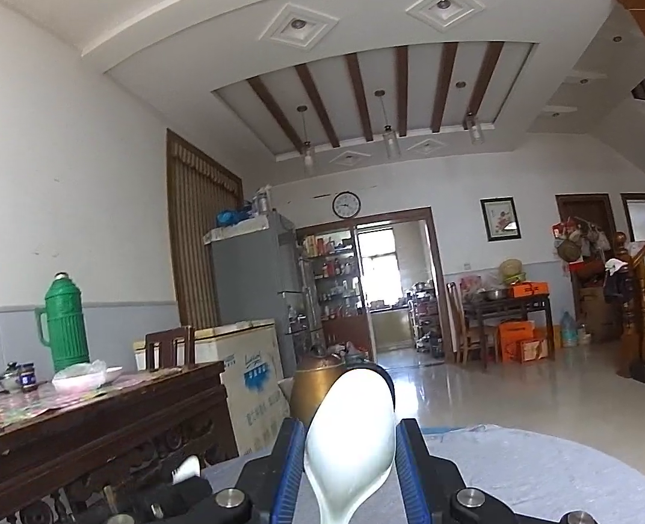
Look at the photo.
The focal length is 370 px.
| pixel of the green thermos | (65, 322) |
